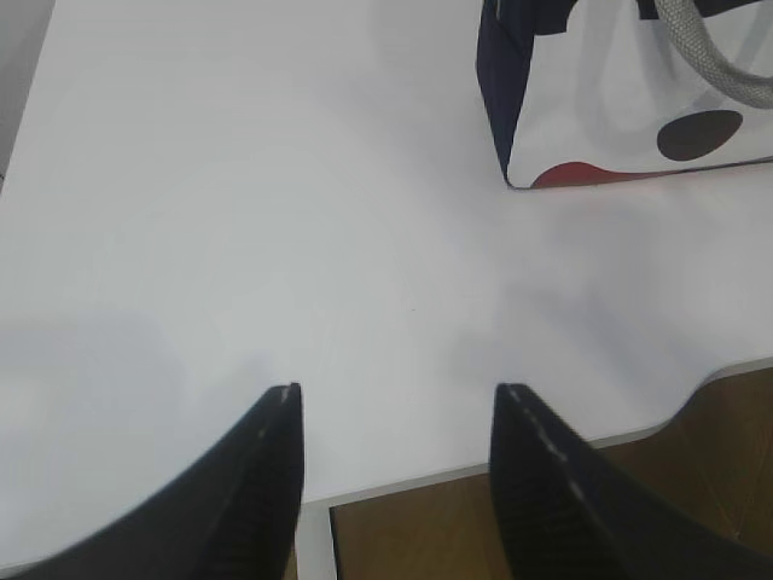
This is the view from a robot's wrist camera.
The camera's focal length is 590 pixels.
the bag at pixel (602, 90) in-plane fingertip correction (m) ... 0.12 right, 0.05 up
the bag along-axis offset from the gripper tips (m) ... 0.26
side offset from the fingertips to the white table leg (m) ... 0.04 left
fingertip distance (the grey handle) (m) ... 0.28
